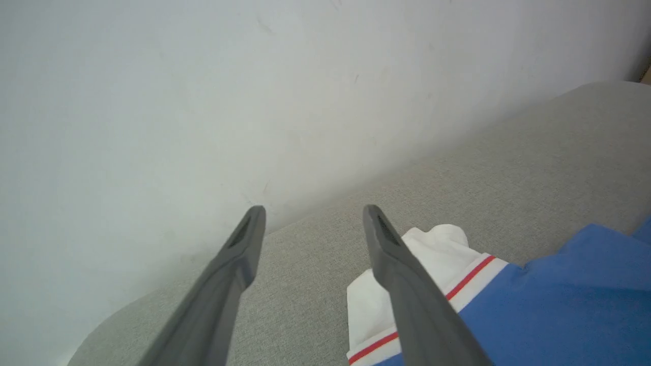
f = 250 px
Q1. Need depth of the spot at (147, 136) from the camera.
Options: 335 mm | 214 mm
A1. 335 mm

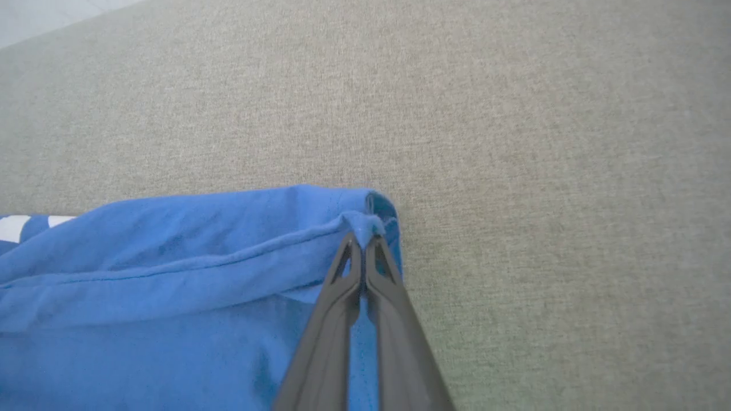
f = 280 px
Q2. Need depth of the spot at (247, 334) from the camera.
Options: 67 mm | 125 mm
A2. 125 mm

